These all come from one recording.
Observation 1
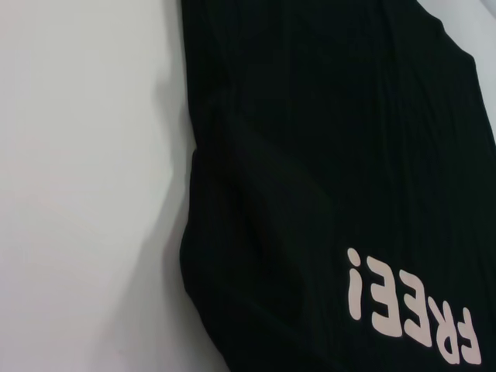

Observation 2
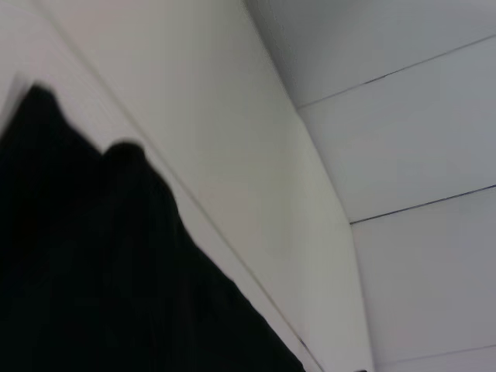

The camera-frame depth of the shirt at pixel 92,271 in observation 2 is 23.7 centimeters.
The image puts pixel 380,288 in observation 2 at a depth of 111.3 centimeters.
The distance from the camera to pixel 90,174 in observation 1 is 21.8 centimeters.
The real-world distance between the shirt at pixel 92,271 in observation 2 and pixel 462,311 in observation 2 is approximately 95.7 centimeters.
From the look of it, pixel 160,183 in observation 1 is 24.3 centimeters from the camera.
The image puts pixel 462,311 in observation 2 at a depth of 100.0 centimeters.
